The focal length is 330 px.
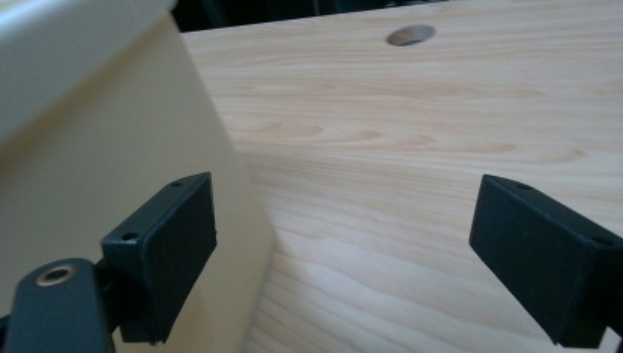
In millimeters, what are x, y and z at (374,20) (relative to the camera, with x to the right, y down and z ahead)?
(77, -192, 400)

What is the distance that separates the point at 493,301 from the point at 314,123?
0.18m

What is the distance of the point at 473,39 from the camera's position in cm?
29.8

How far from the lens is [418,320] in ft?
0.46

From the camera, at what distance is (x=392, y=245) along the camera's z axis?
170 mm

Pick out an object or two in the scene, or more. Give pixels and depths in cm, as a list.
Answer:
- bin wall [89,147]: 8.2 cm

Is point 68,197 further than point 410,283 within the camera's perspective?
No

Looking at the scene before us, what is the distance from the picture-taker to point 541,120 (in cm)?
20.4

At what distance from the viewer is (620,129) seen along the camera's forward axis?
0.18 metres

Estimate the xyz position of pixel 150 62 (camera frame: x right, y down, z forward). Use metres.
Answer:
(-0.052, -0.037, 0.105)

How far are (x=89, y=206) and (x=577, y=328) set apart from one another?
113 mm

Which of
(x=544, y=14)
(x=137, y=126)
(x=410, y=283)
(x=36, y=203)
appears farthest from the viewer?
(x=544, y=14)

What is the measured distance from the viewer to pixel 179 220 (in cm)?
7.6

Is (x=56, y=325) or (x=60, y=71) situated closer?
(x=56, y=325)

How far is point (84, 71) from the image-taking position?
78mm

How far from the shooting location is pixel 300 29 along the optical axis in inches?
17.86

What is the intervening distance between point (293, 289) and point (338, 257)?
0.094 ft

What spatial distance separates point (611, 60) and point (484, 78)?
78 millimetres
